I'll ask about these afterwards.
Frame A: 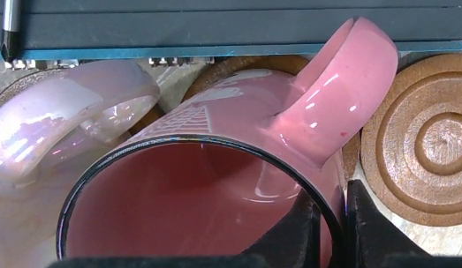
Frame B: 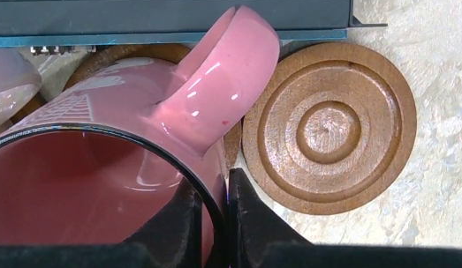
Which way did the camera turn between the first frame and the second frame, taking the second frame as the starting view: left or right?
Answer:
left
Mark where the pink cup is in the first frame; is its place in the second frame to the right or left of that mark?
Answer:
left
